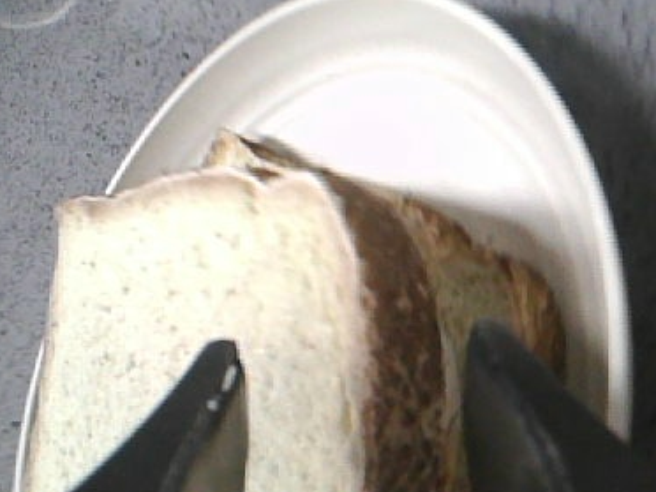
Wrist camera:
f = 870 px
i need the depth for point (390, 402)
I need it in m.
The camera is 0.145 metres from point (390, 402).
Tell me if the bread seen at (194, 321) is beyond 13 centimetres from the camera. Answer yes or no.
yes
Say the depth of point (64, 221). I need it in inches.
About 9.9 inches from the camera.
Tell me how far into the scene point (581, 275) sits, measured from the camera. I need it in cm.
Close to 17.0 centimetres.
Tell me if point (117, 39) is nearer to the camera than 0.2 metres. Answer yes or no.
no
